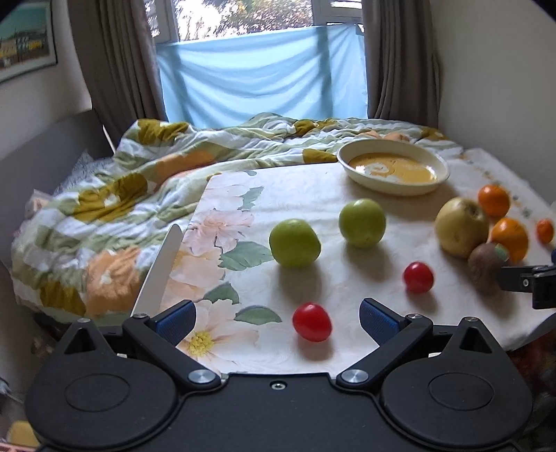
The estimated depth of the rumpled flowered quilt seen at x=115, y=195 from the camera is 809 millimetres.
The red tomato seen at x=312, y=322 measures 28 millimetres across.
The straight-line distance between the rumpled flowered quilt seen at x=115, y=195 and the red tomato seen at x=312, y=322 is 912 millimetres.
